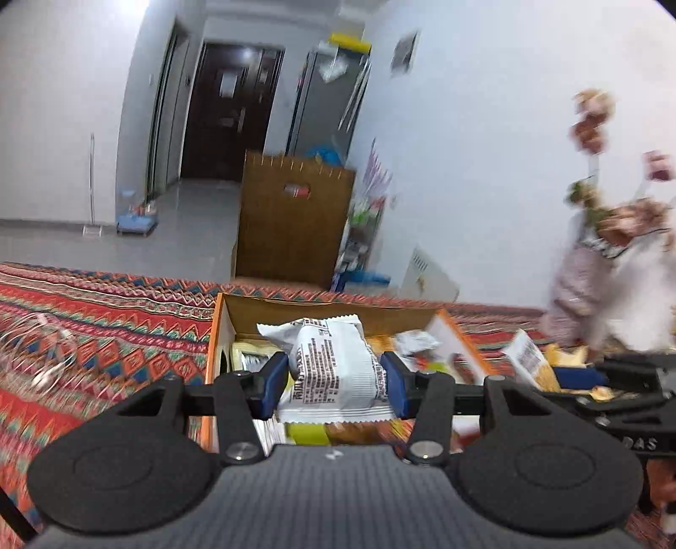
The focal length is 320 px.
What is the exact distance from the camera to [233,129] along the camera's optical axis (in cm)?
388.0

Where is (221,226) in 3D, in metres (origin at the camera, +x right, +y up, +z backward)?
(-1.072, 0.514, -2.786)

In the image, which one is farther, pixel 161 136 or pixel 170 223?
pixel 161 136

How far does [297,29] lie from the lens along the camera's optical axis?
3.311 metres

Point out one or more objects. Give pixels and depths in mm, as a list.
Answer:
- white wrapped snack (333, 368): 136 mm
- patterned tablecloth (105, 330): 343 mm
- orange cardboard box (217, 338): 306 mm

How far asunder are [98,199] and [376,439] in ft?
8.933

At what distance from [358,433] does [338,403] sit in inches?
6.62

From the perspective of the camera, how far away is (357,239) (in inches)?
82.29

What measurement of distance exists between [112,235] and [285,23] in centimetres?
354.5

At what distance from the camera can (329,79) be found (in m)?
2.382

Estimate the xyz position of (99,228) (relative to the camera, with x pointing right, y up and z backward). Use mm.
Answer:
(-1966, 440, -2055)

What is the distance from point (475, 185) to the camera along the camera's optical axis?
1144 mm

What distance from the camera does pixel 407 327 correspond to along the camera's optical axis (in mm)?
468

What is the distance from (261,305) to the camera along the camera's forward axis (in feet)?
1.300

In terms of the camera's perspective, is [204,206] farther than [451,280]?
Yes

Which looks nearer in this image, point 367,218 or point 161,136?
point 367,218

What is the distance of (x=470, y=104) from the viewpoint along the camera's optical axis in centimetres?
114.4

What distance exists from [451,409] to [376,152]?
7.524ft
